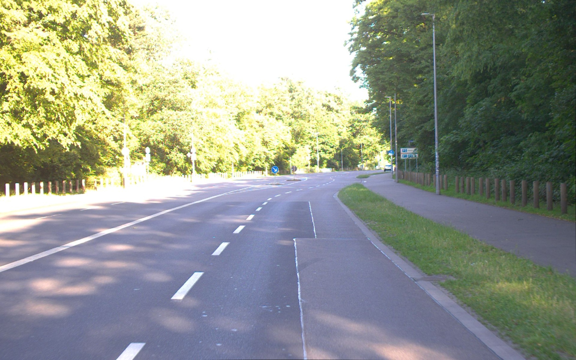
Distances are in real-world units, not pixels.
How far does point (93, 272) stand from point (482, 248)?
7424 millimetres

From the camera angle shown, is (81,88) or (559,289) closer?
(559,289)

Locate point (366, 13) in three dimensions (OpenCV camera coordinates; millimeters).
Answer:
(5451, -11047, 69976)

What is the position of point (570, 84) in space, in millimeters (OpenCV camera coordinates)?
(8345, -2683, 30136)

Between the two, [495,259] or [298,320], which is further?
[495,259]

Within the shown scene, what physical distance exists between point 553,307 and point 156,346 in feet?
13.8

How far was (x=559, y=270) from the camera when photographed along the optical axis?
14.3 m

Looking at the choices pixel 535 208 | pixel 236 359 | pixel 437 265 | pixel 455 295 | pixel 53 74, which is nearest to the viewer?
pixel 236 359

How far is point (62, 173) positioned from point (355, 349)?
63.1 m

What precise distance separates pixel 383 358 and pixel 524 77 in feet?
119

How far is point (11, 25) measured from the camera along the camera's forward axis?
47.5 m

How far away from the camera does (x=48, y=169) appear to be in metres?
69.3

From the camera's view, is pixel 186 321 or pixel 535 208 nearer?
pixel 186 321

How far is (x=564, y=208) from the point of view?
105 feet

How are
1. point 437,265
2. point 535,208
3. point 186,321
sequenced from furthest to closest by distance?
point 535,208
point 437,265
point 186,321

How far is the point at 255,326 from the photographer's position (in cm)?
1009

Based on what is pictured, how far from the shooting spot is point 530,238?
2113cm

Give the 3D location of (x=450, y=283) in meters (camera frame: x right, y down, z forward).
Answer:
(2.22, 1.44, 13.91)

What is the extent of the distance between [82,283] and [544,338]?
22.2 ft

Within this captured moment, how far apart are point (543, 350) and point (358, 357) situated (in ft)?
5.31

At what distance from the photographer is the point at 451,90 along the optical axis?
184 feet

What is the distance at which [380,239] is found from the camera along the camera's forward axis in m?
22.3

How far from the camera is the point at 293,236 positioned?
22767mm
